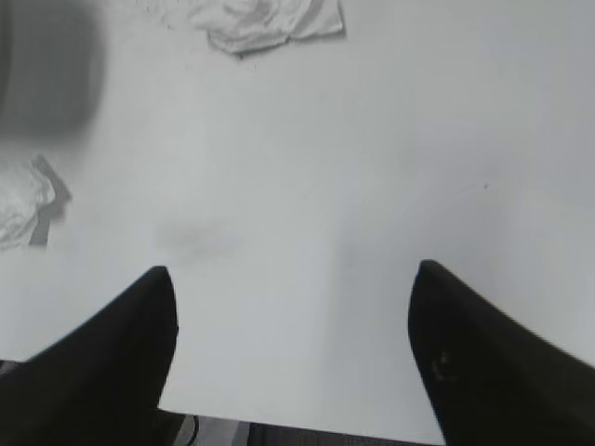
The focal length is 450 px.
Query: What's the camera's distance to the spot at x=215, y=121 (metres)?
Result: The estimated depth of the spot at x=215, y=121 from the camera is 0.339 m.
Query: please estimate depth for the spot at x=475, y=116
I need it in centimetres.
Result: The spot at x=475, y=116 is at a depth of 33.6 cm.
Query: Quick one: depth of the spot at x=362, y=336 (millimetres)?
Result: From the lens, the spot at x=362, y=336 is about 345 mm away.
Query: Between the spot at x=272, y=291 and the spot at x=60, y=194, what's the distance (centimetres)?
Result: The 3D distance between the spot at x=272, y=291 and the spot at x=60, y=194 comes to 17.4 cm.
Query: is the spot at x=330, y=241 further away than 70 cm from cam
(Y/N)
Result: N
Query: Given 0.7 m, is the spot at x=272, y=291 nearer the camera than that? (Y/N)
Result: Y
